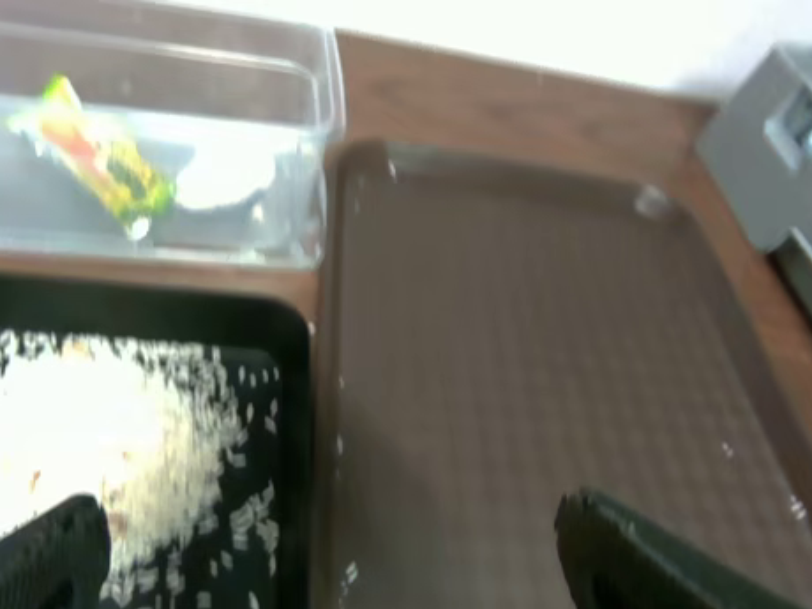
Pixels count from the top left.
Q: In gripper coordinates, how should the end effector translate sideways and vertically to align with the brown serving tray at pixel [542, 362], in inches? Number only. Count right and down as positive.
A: (5.3, 4.4)
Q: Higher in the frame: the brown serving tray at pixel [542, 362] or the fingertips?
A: the brown serving tray at pixel [542, 362]
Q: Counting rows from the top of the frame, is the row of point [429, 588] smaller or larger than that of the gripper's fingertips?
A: larger
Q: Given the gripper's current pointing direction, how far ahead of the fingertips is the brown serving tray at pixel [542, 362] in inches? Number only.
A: 9.5
